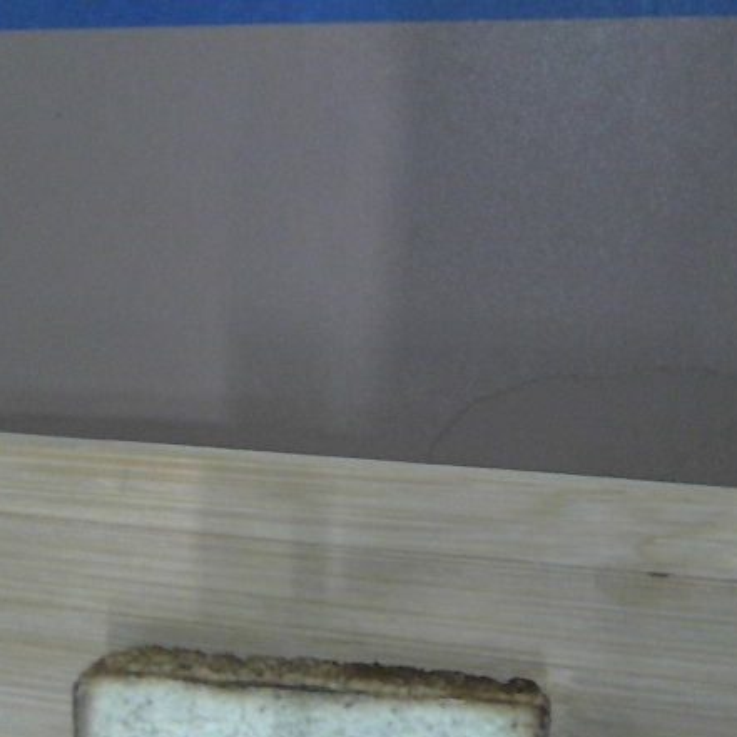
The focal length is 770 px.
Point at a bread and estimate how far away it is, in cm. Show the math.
Position in the image: (176, 726)
Edge pixels: (76, 724), (547, 724)
Span in pixels = 547 - 76 = 471 px
Real span ≈ 10.8 cm
Distance = focal length · real span / span in pixels = 770 · 10.8 / 471 = 17.7 cm
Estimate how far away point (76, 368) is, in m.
0.218
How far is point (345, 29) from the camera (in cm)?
20.3
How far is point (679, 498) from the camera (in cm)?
17.4
